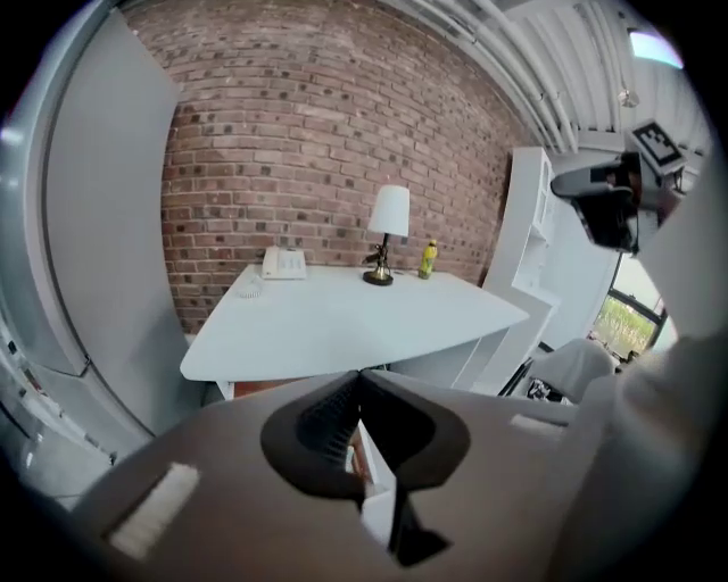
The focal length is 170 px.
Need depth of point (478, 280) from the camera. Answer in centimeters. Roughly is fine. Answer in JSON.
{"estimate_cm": 142}
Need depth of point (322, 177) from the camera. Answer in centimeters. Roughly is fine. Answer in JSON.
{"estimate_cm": 66}
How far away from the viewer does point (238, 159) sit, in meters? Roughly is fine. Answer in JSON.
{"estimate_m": 0.50}
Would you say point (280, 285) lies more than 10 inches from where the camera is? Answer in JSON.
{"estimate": true}
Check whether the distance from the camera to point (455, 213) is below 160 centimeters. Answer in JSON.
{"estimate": true}
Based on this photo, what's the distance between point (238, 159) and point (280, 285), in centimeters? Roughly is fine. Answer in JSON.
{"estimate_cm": 55}
